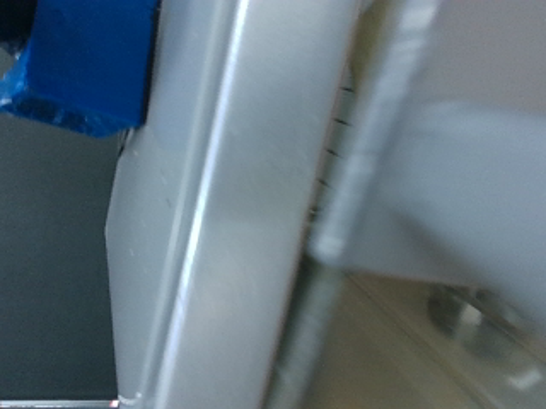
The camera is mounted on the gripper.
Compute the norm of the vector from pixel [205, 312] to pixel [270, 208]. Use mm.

Around 27 mm.

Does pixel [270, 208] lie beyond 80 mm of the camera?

Yes.

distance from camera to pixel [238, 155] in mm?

Around 107 mm.

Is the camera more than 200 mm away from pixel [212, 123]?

No.

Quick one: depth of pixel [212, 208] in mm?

Around 109 mm.

